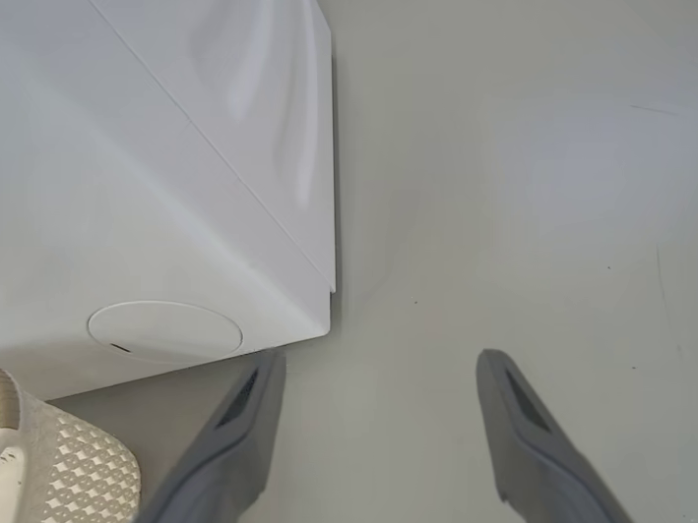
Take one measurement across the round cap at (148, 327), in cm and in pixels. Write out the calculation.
Physical size: about 10.6 cm
Edge pixels: (92, 315), (238, 347)
Size in pixels = sqrt((238 - 92)^2 + (347 - 315)^2) = 149 px
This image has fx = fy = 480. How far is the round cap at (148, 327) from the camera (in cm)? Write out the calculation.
Depth = focal length * physical size / size in pixels = 480 * 10.6 / 149 = 34.1 cm
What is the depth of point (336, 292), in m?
0.412
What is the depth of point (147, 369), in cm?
41.4
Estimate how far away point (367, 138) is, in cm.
49.1
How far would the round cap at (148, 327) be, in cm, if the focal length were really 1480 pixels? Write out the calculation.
Depth = focal length * physical size / size in pixels = 1480 * 10.6 / 149 = 105.3 cm
